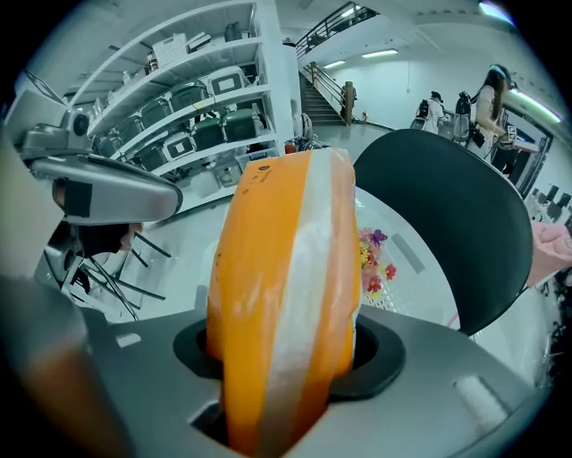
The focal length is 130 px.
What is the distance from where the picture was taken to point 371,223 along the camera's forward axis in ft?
0.829

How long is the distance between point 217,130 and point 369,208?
132.6 cm

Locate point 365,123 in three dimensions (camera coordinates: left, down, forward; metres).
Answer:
(-2.665, -3.686, 3.373)

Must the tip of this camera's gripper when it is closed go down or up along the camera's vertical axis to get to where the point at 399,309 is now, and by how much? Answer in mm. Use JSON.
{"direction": "down", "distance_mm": 89}

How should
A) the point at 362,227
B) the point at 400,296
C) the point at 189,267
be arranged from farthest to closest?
1. the point at 189,267
2. the point at 362,227
3. the point at 400,296

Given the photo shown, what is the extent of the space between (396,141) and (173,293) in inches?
58.95

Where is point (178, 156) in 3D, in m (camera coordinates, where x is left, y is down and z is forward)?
(1.034, -0.752, 0.987)

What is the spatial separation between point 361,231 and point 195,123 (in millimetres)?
1464

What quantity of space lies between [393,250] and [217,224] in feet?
4.663

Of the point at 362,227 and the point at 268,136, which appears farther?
the point at 268,136

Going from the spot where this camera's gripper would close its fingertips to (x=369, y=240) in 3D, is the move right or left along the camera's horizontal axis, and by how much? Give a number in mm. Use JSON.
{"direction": "right", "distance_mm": 177}

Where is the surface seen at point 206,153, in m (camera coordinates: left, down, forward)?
(0.705, -0.714, 0.986)

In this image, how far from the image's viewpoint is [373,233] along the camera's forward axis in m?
0.249

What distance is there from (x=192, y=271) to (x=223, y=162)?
3.558 ft

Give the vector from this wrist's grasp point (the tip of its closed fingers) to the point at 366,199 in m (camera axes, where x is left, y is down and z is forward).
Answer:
(-0.209, -0.141, 0.196)

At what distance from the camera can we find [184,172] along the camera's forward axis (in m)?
1.709

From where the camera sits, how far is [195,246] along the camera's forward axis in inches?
45.45

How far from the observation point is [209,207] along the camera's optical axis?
4.890ft

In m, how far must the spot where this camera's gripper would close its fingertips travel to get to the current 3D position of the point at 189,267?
1.263

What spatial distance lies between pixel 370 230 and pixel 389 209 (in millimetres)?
69

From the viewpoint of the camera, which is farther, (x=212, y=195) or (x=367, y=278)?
(x=212, y=195)

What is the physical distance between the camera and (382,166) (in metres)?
0.249

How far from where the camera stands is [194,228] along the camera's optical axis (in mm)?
1304

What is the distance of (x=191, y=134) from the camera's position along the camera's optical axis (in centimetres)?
87.4

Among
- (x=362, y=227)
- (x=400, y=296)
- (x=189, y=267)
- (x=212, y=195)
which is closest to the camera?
(x=400, y=296)

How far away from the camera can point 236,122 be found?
0.858 m
